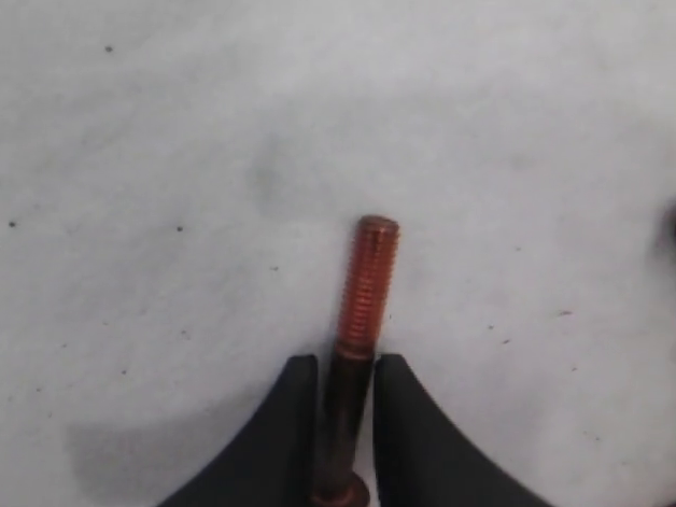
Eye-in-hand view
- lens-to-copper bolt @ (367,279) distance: 11.3 centimeters
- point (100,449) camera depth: 13.4 centimeters
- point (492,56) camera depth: 10.4 centimeters
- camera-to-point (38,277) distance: 11.4 centimeters
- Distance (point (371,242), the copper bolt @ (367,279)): 0.8 centimeters
